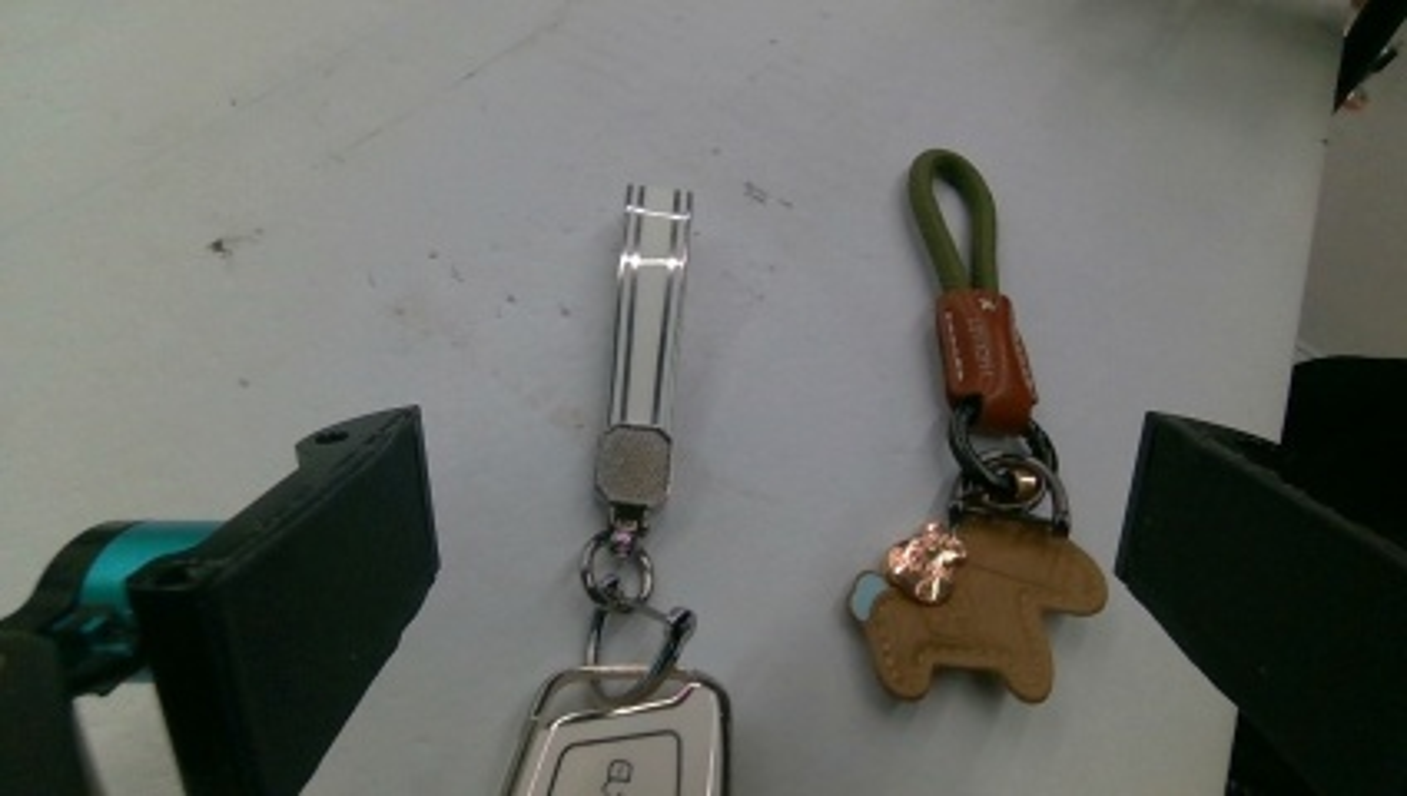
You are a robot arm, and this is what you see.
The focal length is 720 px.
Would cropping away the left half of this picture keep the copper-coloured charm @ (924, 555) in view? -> Yes
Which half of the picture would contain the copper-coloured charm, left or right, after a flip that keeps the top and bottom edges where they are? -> Left
